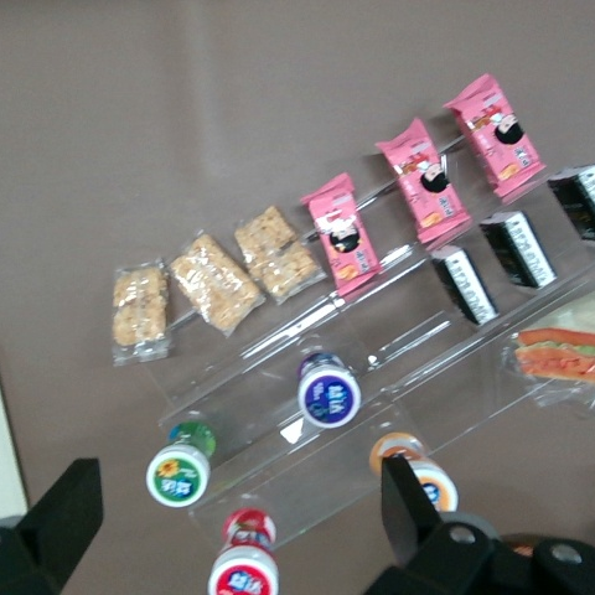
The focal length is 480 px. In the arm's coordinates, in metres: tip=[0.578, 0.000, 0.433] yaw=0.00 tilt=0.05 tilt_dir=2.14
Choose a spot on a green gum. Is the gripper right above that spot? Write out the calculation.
Green gum: pixel (179, 472)
Where the gripper would land: (280, 310)
Gap right in the picture ≈ -0.092 m
Gap up in the picture ≈ -0.129 m
Picture right, in the arm's axes = (cos(yaw), sin(yaw)) = (cos(0.00), sin(0.00)) = (1.000, 0.000)
Picture up, in the arm's axes = (-sin(yaw), cos(yaw)) = (0.000, 1.000)
Move = gap right × picture right + gap up × picture up = -0.092 × (1.000, 0.000) + (-0.129) × (0.000, 1.000) = (-0.092, -0.129) m
Target = tip + move = (0.578, 0.000) + (-0.092, -0.129) = (0.486, -0.129) m
Distance to move = √((-0.092)² + (-0.129)²) = 0.158 m
Lined up (within 0.02 m)? 0.158 ≥ 0.02, so no
